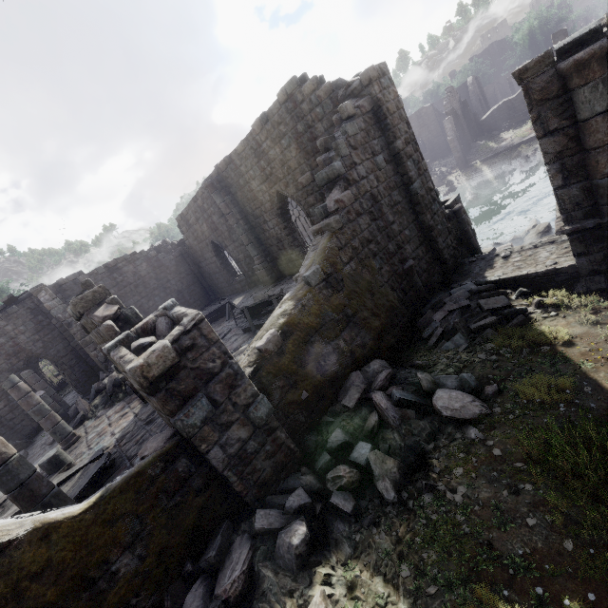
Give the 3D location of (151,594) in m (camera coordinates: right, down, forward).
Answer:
(-2.27, 4.32, 4.52)

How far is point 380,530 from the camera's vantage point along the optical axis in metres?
4.58

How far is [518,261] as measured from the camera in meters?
9.70

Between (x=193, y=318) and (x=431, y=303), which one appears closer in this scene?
(x=193, y=318)

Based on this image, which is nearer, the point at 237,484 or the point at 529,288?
the point at 237,484

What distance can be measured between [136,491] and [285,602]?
8.53 feet

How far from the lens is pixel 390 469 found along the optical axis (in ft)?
16.8

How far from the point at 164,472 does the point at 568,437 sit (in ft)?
19.7

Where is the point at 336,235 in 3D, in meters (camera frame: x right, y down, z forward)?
(0.87, -1.83, 8.08)

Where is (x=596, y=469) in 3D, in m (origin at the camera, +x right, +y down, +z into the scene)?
(3.71, 2.11, 3.86)

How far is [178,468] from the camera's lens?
4.98 meters

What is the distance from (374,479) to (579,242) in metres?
7.52

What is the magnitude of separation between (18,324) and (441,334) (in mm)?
23453

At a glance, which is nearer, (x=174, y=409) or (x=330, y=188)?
(x=174, y=409)

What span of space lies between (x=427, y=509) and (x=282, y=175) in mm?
13001

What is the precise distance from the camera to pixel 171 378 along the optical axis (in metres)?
4.74

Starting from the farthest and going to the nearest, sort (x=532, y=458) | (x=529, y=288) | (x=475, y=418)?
1. (x=529, y=288)
2. (x=475, y=418)
3. (x=532, y=458)

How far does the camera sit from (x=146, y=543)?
15.0 ft

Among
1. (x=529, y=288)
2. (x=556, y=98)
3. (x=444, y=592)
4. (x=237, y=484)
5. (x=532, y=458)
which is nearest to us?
(x=444, y=592)

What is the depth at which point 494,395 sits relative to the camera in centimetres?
597

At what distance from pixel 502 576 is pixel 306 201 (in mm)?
12931

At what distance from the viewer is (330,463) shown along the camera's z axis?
18.6ft

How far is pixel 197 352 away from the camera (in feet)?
16.5
